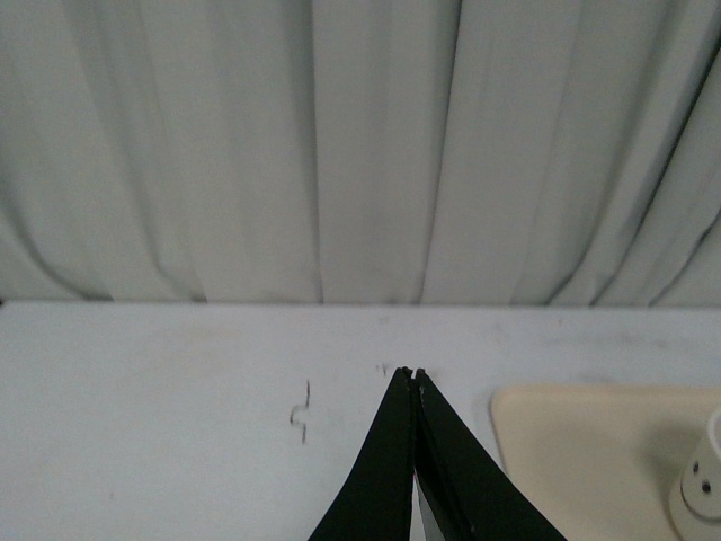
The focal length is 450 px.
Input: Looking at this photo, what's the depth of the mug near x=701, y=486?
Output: Close to 29.6 centimetres.
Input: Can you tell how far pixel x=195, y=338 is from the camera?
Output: About 50.1 centimetres.
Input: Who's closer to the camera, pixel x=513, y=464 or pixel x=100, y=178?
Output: Pixel x=513, y=464 sits closer.
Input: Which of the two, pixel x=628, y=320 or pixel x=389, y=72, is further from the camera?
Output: Pixel x=628, y=320 is the more distant one.
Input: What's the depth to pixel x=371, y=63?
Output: The depth is 37.4 centimetres.
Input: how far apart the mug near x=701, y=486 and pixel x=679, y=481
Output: Straight line: 3.0 centimetres.
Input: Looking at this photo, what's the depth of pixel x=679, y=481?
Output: Around 32.4 centimetres.
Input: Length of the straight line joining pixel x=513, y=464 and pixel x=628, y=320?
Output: Looks like 28.0 centimetres.
